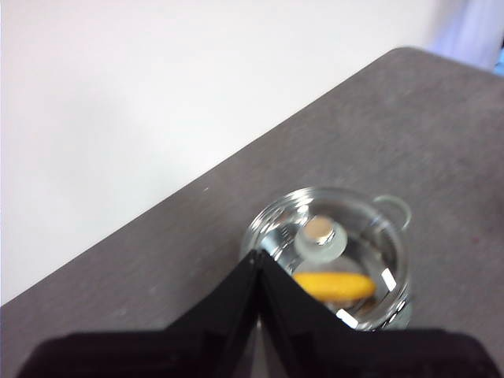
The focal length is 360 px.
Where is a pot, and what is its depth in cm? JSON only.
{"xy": [400, 264], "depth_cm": 49.2}
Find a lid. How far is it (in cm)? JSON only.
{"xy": [331, 240], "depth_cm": 47.8}
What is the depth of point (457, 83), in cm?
92.4
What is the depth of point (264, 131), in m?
0.935
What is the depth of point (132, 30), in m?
0.614
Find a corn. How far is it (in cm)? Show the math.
Location: (335, 286)
Endpoints: (334, 272), (334, 302)
Size in the image = 302 - 272 = 30 px
Actual size ≈ 4.6 cm
Distance = focal length · actual size / size in the image = 360 · 4.6 / 30 = 55.2 cm
